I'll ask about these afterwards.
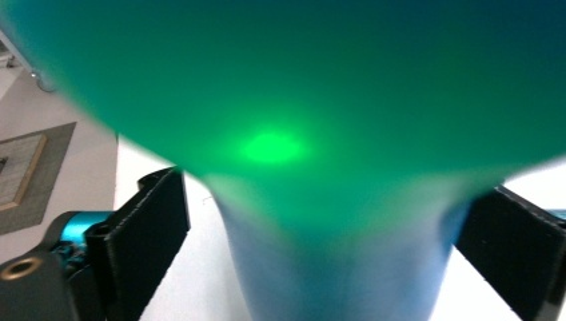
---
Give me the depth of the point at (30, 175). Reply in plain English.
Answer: The camera sees the point at (30, 175) at a depth of 1.39 meters.
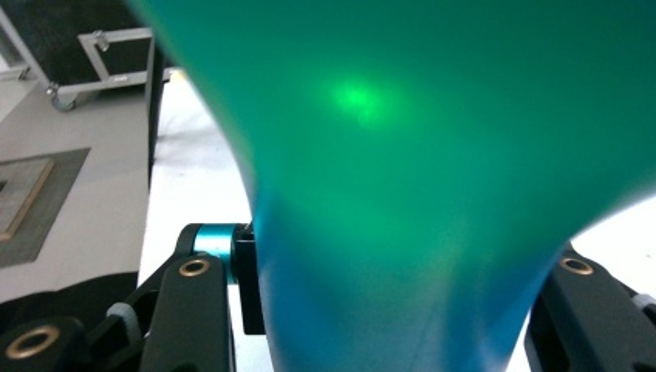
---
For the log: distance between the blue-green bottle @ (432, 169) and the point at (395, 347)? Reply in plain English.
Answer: A string stretched from the blue-green bottle @ (432, 169) to the point at (395, 347) would measure 0.04 meters.
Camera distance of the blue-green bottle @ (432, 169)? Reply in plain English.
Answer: Measured from the camera, the blue-green bottle @ (432, 169) is 0.05 meters away.
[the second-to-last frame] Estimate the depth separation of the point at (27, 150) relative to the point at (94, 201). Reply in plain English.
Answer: The depth of the point at (27, 150) exceeds that of the point at (94, 201) by 0.27 meters.
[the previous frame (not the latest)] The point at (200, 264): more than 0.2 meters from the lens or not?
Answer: no
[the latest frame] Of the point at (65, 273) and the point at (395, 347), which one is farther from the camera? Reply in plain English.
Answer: Of the point at (395, 347) and the point at (65, 273), the one farther from the camera is the point at (65, 273).
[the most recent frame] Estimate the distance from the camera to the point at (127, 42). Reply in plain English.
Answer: The depth at the point at (127, 42) is 1.77 meters.
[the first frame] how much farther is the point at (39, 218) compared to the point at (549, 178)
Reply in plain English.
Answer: From the viewpoint, the point at (39, 218) is farther than the point at (549, 178) by approximately 1.04 meters.
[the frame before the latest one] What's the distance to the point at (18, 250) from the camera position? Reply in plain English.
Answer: The photo places the point at (18, 250) at a depth of 1.11 meters.
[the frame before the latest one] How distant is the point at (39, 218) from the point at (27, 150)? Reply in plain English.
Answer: The real-world distance between the point at (27, 150) and the point at (39, 218) is approximately 0.53 meters.
